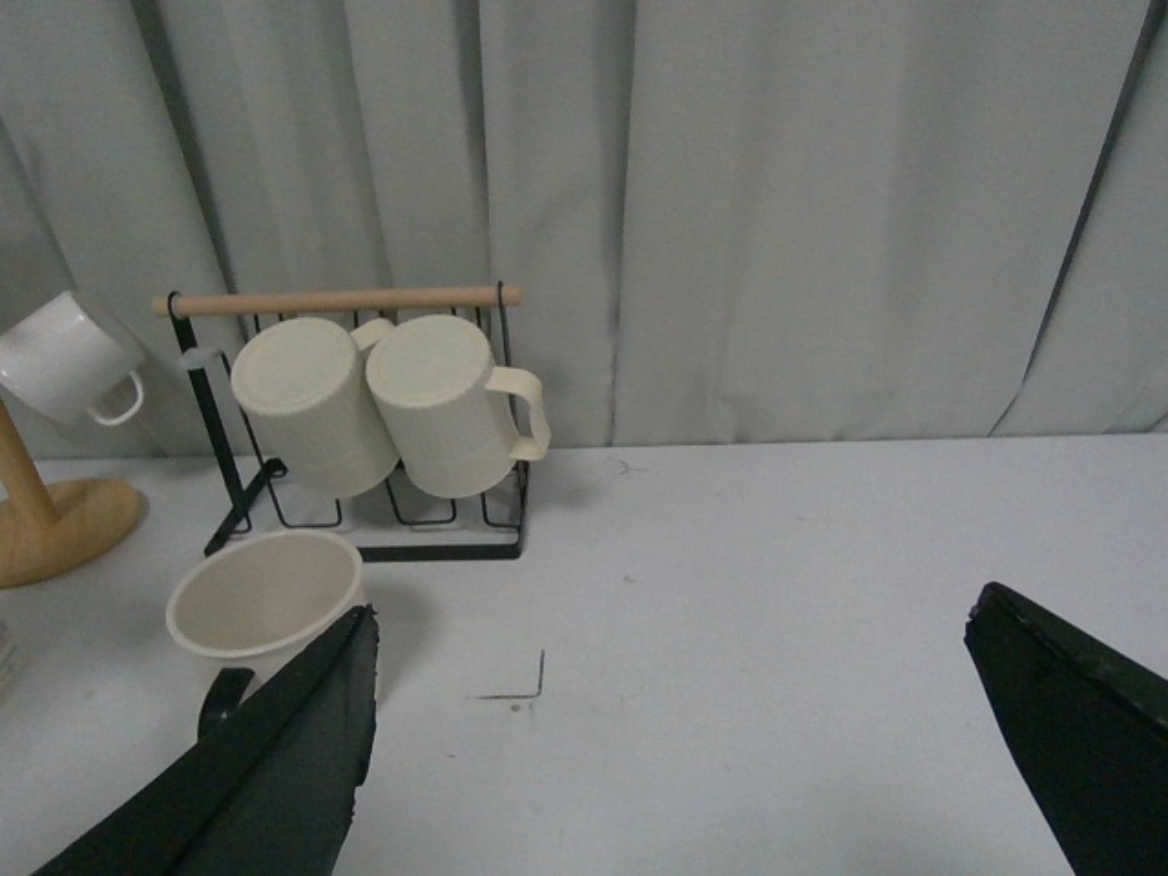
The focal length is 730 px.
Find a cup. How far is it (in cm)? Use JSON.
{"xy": [440, 387], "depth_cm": 41.8}
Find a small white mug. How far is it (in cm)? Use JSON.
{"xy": [62, 364], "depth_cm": 47.9}
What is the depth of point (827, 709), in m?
0.40
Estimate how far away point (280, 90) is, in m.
0.46
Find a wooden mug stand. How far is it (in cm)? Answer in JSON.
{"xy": [62, 524], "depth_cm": 54.8}
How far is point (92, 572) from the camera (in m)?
0.51
